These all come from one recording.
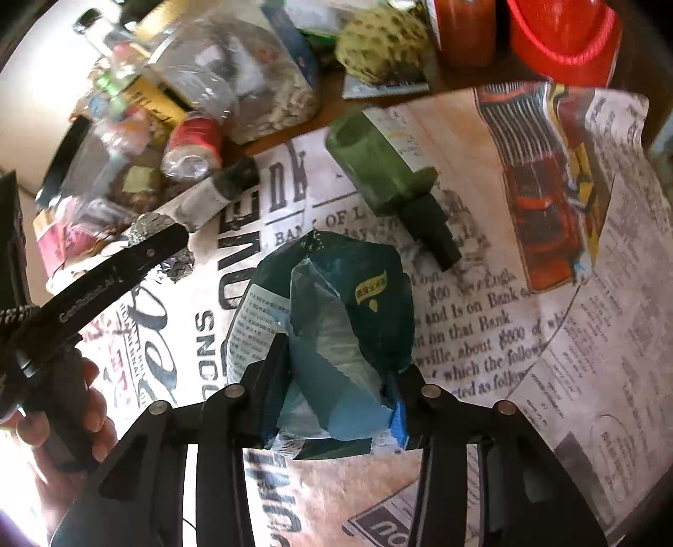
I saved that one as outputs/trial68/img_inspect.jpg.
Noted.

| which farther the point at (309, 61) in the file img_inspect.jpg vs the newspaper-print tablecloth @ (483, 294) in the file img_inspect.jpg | the point at (309, 61) in the file img_inspect.jpg |
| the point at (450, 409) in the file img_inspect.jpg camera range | 6.6 cm |
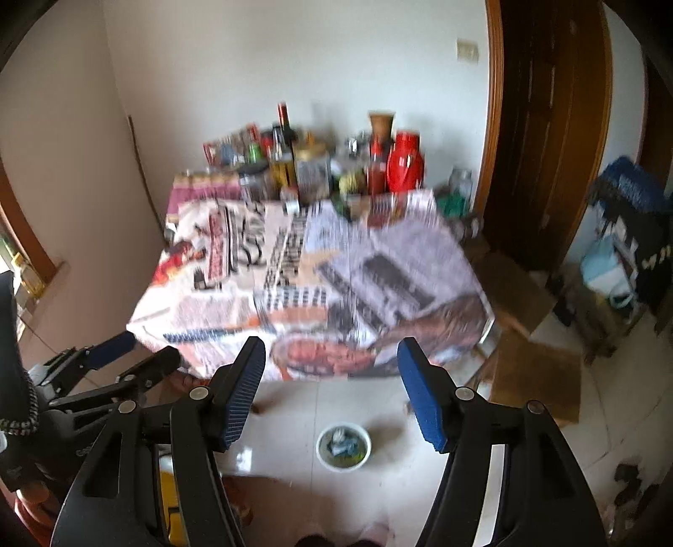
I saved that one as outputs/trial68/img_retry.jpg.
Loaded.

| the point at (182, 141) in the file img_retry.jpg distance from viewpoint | 86.9 cm |
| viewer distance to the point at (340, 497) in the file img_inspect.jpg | 11.2 cm |
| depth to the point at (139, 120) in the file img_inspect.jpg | 17.9 cm |
